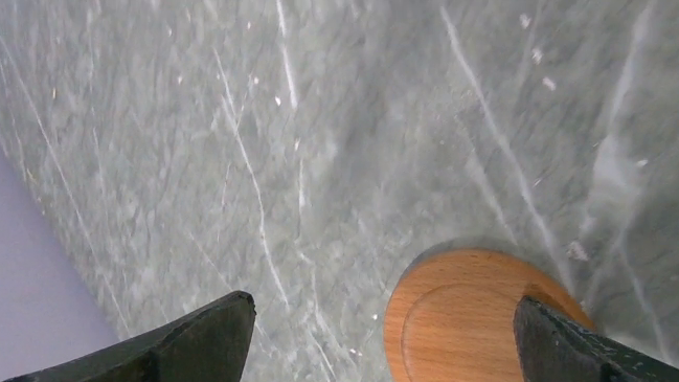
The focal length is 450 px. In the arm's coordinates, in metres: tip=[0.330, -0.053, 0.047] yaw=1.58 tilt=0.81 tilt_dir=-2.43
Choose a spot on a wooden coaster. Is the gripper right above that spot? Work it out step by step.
Wooden coaster: pixel (451, 352)
Where the gripper would land: (427, 275)
Gap right in the picture ≈ 0.011 m
Gap up in the picture ≈ -0.030 m
Picture right, in the arm's axes = (cos(yaw), sin(yaw)) = (cos(1.58), sin(1.58)) = (-0.009, 1.000)
Picture up, in the arm's axes = (-sin(yaw), cos(yaw)) = (-1.000, -0.009)
Move = gap right × picture right + gap up × picture up = 0.011 × (-0.009, 1.000) + (-0.030) × (-1.000, -0.009) = (0.030, 0.011) m
Goal = tip + move = (0.330, -0.053) + (0.030, 0.011) = (0.360, -0.042) m
Length of the move = √(0.030² + 0.011²) = 0.032 m
Lined up (within 0.02 m)? 0.032 ≥ 0.02, so no
